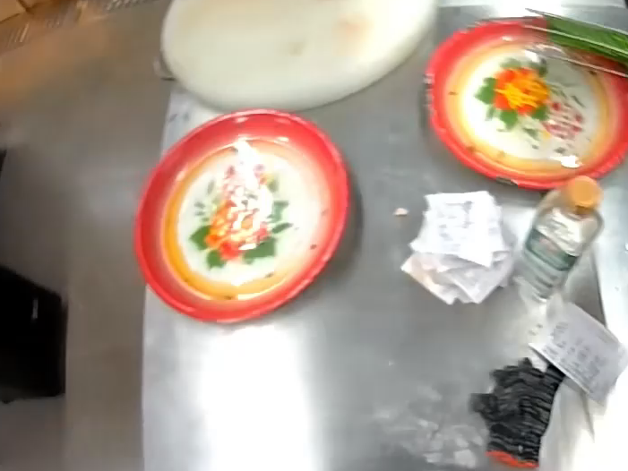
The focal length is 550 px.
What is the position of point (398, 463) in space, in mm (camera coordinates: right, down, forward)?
(94, 272, 613)

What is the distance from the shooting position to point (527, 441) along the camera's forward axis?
583mm

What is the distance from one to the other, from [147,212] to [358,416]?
41.4 cm

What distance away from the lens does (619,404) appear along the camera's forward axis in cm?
57.5

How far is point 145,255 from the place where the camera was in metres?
0.776

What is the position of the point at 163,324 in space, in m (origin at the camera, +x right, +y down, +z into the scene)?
(-0.217, 0.118, 0.756)

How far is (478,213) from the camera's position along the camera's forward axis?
2.089 feet

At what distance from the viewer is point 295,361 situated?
2.261 feet

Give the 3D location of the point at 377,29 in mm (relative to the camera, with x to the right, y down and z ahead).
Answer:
(89, -335, 848)

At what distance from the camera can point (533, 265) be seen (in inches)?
24.50

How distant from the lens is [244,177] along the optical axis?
79.2 cm

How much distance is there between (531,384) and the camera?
0.603 meters

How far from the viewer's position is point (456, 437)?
2.003ft
